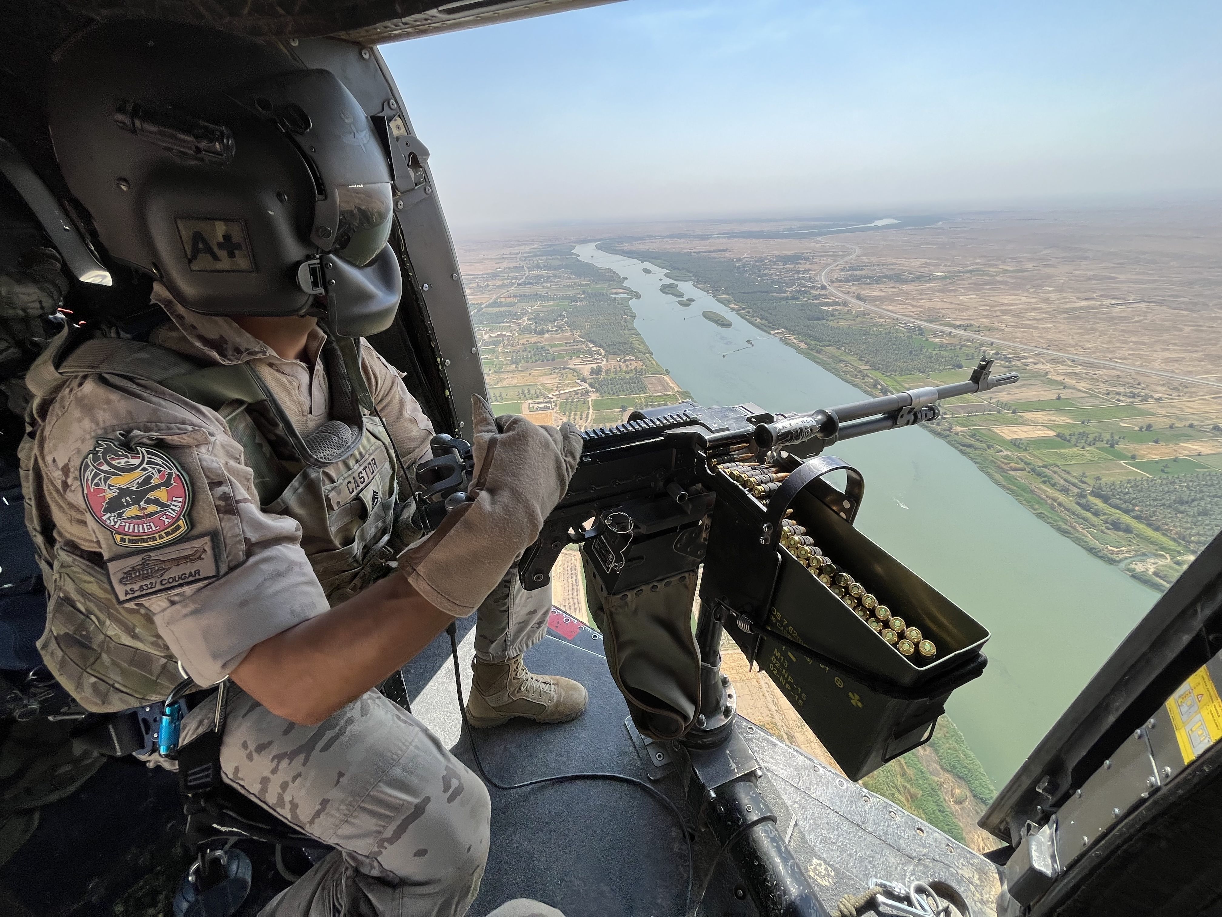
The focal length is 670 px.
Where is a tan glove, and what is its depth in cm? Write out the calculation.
Location: (494, 510)
Opposite edges: (433, 603), (565, 422)
Size in pixels = sqrt((565 - 433)^2 + (603 - 422)^2) = 224 px
True size ≈ 24.6 cm
Depth = focal length * true size / size in pixels = 670 * 24.6 / 224 = 73.6 cm
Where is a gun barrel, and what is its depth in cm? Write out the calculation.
Location: (870, 410)
Opposite edges: (755, 441), (1017, 373)
Size in pixels = sqrt((1017 - 755)^2 + (441 - 373)^2) = 271 px
True size ≈ 41.5 cm
Depth = focal length * true size / size in pixels = 670 * 41.5 / 271 = 102.6 cm
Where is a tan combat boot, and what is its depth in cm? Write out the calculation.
Location: (521, 695)
Opposite edges: (471, 691), (584, 700)
Size in pixels = sqrt((584 - 471)^2 + (700 - 691)^2) = 113 px
True size ≈ 22.3 cm
Depth = focal length * true size / size in pixels = 670 * 22.3 / 113 = 132.2 cm
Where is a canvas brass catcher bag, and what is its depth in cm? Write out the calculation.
Location: (650, 649)
Opposite edges: (584, 556), (677, 737)
Size in pixels = sqrt((677 - 584)^2 + (737 - 556)^2) = 203 px
True size ≈ 30.5 cm
Depth = focal length * true size / size in pixels = 670 * 30.5 / 203 = 100.7 cm
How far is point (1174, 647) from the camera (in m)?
0.789
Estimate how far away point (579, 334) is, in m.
1.735
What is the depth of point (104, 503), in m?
0.653
